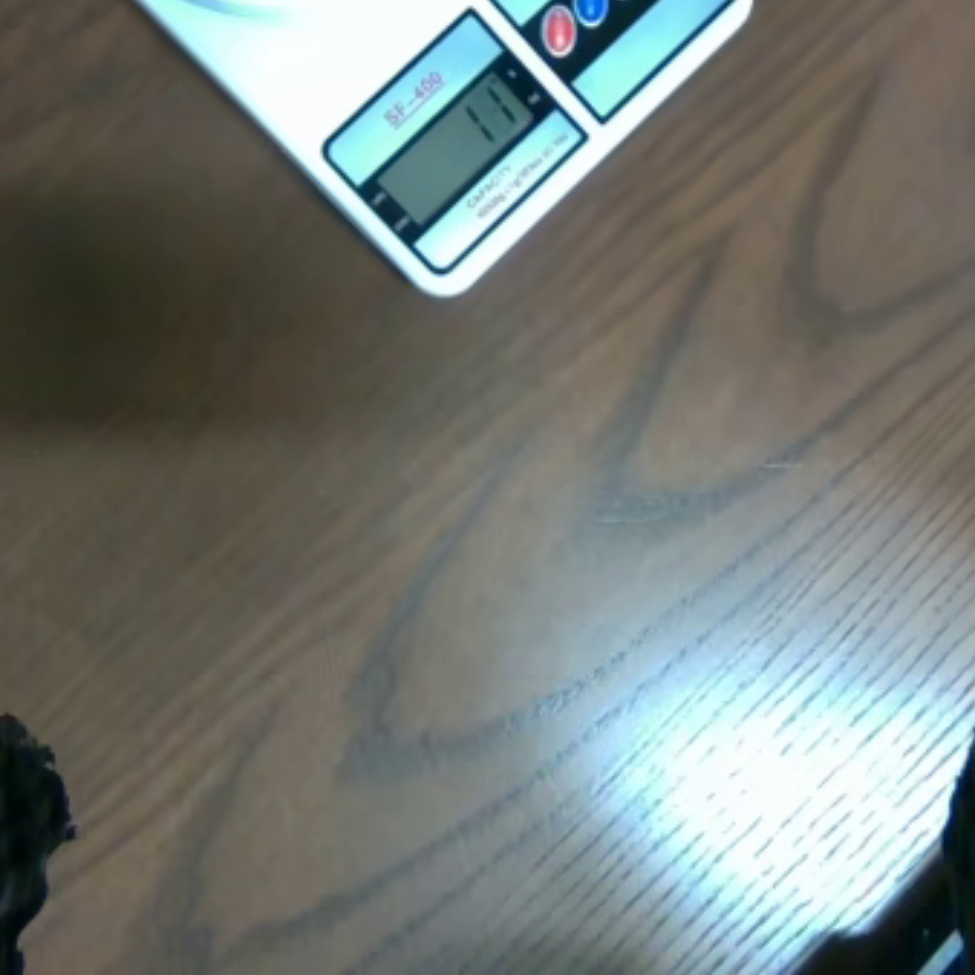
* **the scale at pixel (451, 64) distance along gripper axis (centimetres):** 25.0
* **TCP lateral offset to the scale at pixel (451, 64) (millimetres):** left 19
